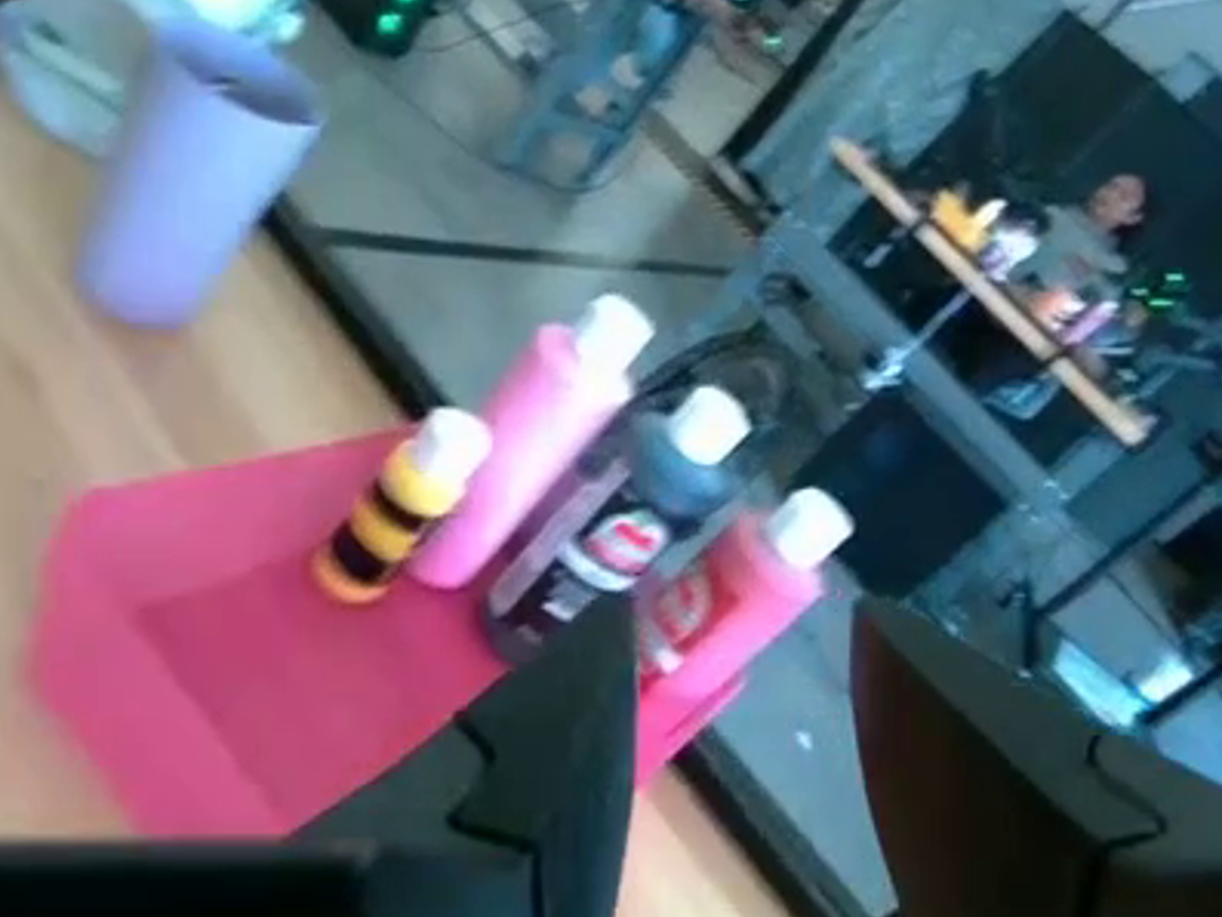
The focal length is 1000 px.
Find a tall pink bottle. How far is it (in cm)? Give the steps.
Pixel: (558, 398)
Edges: (484, 409), (561, 475)
Apparent size = √((561 - 484)² + (475 - 409)²) = 101 px
True size ≈ 4.5 cm
Distance from the camera = focal length · true size / apparent size = 1000 · 4.5 / 101 = 44.6 cm
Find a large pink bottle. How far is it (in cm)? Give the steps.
Pixel: (721, 610)
Edges: (706, 551), (775, 634)
Apparent size = √((775 - 706)² + (634 - 551)²) = 108 px
True size ≈ 4.6 cm
Distance from the camera = focal length · true size / apparent size = 1000 · 4.6 / 108 = 42.6 cm
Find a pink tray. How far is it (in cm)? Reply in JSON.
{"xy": [244, 693], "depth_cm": 37.9}
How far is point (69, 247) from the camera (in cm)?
48.8
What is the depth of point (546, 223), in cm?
341.9
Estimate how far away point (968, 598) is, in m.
3.168
